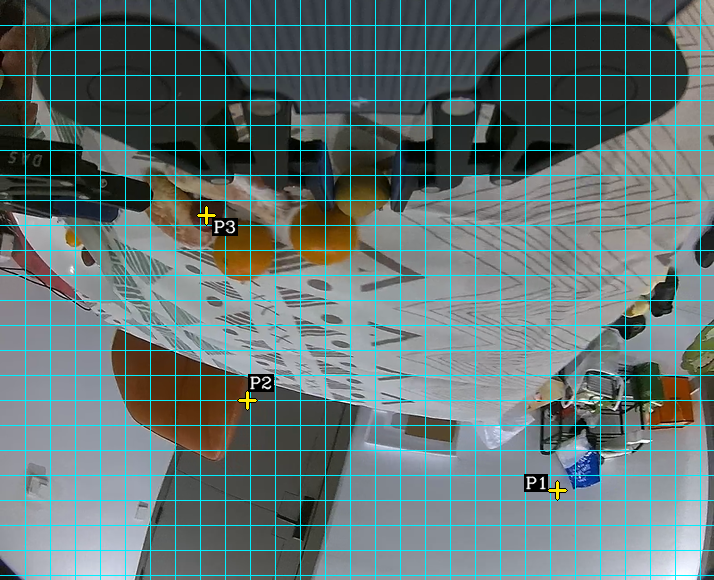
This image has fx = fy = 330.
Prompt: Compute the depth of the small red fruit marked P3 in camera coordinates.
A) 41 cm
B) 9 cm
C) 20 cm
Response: C) 20 cm

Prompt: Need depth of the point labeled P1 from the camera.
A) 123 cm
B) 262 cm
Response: A) 123 cm

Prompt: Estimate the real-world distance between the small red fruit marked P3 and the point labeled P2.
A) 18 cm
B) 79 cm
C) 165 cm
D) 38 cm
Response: C) 165 cm

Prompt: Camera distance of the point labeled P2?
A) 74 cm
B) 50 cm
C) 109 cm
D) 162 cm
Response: D) 162 cm

